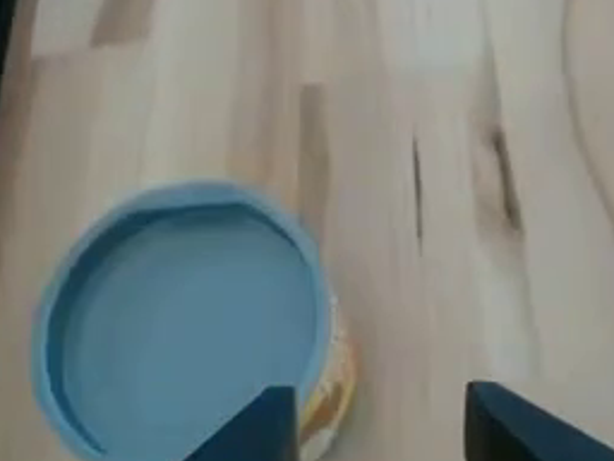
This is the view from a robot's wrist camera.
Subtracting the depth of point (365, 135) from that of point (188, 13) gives 33 mm.
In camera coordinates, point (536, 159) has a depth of 190 mm.
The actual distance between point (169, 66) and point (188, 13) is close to 19 mm.
